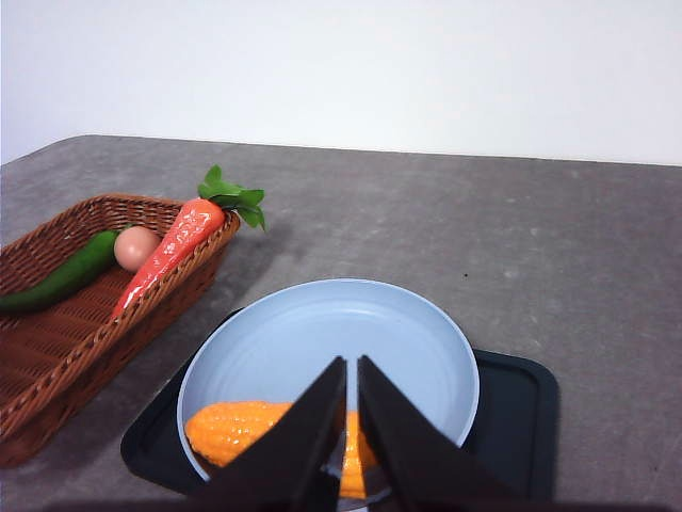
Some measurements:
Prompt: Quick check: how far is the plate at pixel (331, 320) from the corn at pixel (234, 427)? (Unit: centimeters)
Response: Approximately 13.9 centimeters.

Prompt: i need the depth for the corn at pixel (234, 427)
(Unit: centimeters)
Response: Approximately 27.6 centimeters.

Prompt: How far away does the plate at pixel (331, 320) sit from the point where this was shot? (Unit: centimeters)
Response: I'd say 39.8 centimeters.

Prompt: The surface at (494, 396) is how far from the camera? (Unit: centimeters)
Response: I'd say 32.8 centimeters.

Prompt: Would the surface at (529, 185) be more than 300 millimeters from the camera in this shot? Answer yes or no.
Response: yes

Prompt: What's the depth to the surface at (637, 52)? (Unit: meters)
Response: 0.539 meters from the camera.

